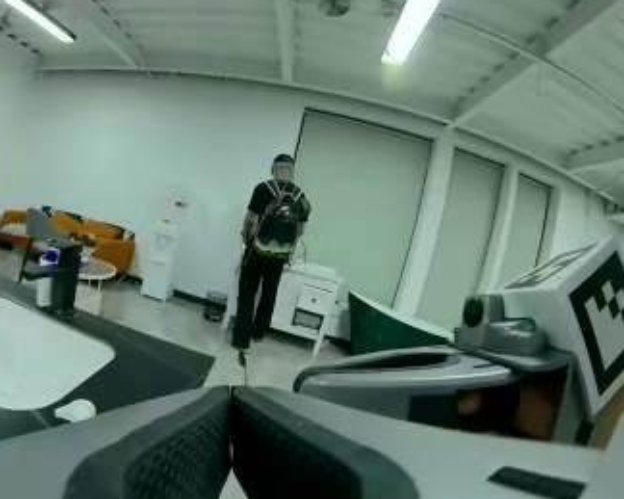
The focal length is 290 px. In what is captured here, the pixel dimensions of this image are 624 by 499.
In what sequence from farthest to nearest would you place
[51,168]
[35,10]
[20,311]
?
[51,168] > [35,10] > [20,311]

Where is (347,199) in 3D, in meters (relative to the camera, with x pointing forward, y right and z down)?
(3.563, 0.437, -0.599)

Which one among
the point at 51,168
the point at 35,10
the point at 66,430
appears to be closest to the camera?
the point at 66,430

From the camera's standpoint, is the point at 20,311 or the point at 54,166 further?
the point at 54,166

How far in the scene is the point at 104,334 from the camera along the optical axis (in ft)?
1.754

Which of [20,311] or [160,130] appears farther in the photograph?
[160,130]

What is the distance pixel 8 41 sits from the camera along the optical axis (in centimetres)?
203.9

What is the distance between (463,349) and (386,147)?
374.7cm

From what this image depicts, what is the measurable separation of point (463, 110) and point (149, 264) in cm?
392.4

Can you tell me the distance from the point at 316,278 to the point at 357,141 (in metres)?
1.804

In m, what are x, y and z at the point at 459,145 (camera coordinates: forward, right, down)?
(3.577, 1.897, -1.277)

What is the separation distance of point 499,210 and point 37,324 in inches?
177.50

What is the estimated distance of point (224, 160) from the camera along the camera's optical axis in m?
3.262

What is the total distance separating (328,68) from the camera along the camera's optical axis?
10.173 feet

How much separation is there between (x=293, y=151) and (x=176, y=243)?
1.741m

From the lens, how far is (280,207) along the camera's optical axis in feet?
7.819

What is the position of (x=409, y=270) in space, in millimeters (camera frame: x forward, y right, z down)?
(3584, 1175, 251)

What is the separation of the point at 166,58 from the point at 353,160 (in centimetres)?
270.0

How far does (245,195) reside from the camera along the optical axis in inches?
130.33

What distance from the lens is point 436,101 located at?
3.343 metres

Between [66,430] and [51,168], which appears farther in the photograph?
[51,168]

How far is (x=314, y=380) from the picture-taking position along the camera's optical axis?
142 millimetres

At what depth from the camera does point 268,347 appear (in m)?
2.762
